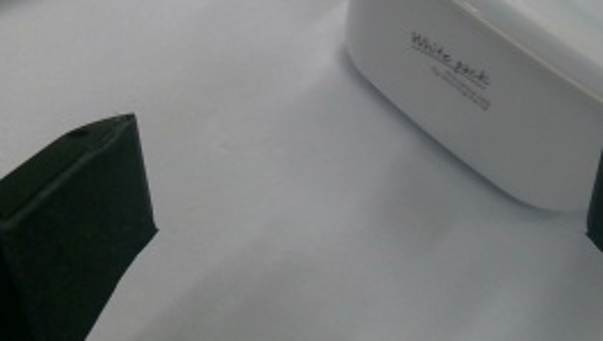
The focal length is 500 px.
**Say the depth of the container at pixel <583, 24>.**
10.7 centimeters

**camera-to-point at <85, 99> minus camera-to-point at <129, 291>?**
2.9 centimeters

**Next, the distance between the container at pixel <583, 24> and the point at <158, 154>.**
12.0 centimeters

**Looking at this photo, what's the depth of the point at <430, 181>?**
15.7 centimeters

**I'd like the distance from the camera to the point at <124, 323>.**
12.7 centimeters

**Does the point at <407, 236> lie beyond 6.6 centimeters of the camera? Answer yes or no.**
yes

**Any idea how far the point at <85, 99> is from the point at <124, 323>?**
7.3 centimeters

